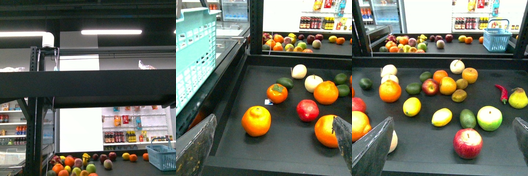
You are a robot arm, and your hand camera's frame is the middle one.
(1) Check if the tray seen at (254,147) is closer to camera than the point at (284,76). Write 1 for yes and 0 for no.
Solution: 1
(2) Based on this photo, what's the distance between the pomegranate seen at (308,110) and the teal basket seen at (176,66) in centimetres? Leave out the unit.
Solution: 42
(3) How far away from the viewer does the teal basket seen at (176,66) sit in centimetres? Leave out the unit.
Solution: 31
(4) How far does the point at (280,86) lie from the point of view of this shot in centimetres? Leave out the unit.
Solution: 63
